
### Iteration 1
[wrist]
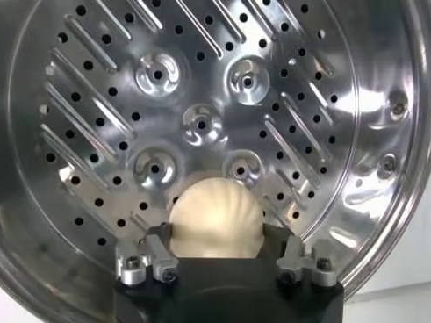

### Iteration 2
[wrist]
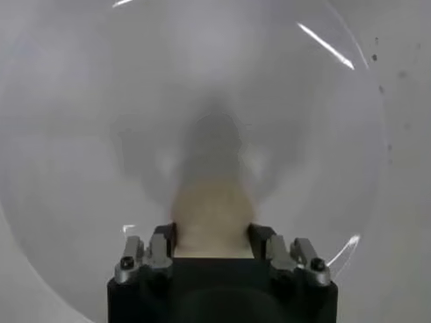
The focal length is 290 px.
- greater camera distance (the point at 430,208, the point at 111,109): the point at 430,208
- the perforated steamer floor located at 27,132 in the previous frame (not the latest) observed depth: 20.0 cm
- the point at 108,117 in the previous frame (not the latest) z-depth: 21.7 cm
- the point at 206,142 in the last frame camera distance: 24.8 cm
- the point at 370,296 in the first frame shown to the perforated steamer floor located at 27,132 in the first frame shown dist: 53.4 cm
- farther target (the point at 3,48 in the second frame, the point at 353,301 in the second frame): the point at 353,301 in the second frame
